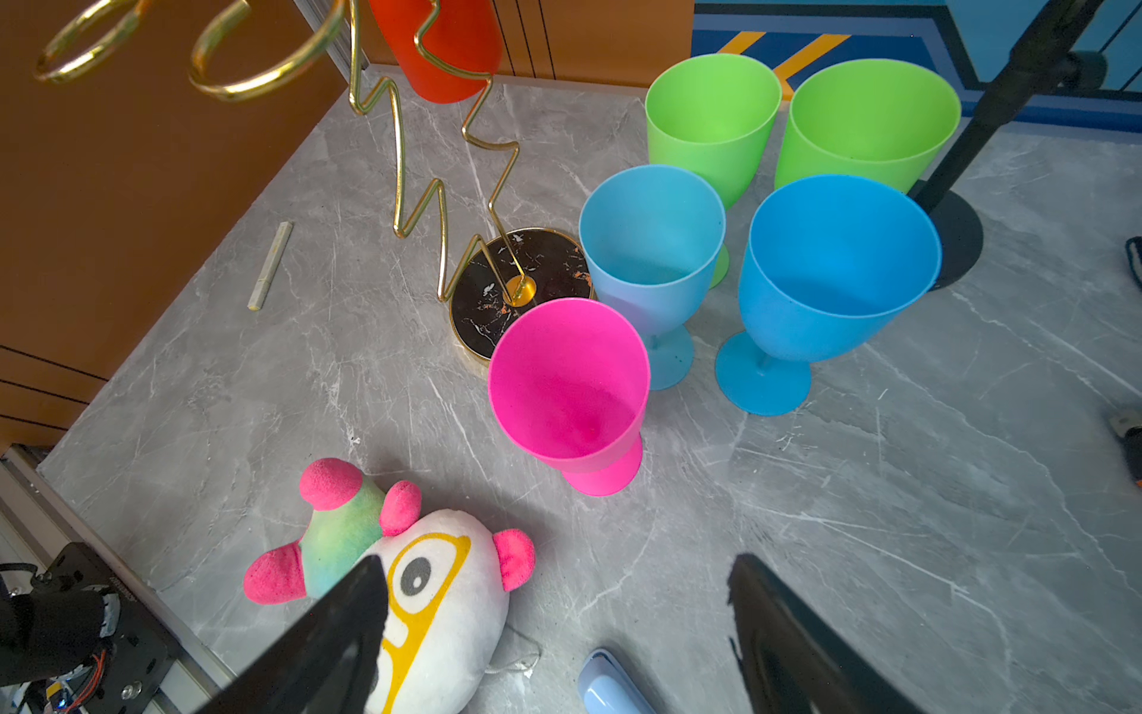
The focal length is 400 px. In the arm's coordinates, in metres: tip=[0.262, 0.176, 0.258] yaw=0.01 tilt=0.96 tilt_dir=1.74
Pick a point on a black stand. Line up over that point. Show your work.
Black stand: pixel (1032, 75)
Going straight down, the gripper lands at: (626, 567)
Error right in the picture ≈ 0.270 m
Error up in the picture ≈ 0.240 m
Picture right, in the arm's axes = (cos(yaw), sin(yaw)) = (cos(0.01), sin(0.01)) = (1.000, 0.010)
Picture up, in the arm's axes = (-sin(yaw), cos(yaw)) = (-0.010, 1.000)
Move = error right · picture right + error up · picture up = 0.270 · (1.000, 0.010) + 0.240 · (-0.010, 1.000) = (0.268, 0.243) m
New position = tip + move = (0.262, 0.176) + (0.268, 0.243) = (0.530, 0.419) m
Length of the move = √(0.268² + 0.243²) = 0.362 m
Lined up already (within 0.02 m)? 0.362 ≥ 0.02, so no
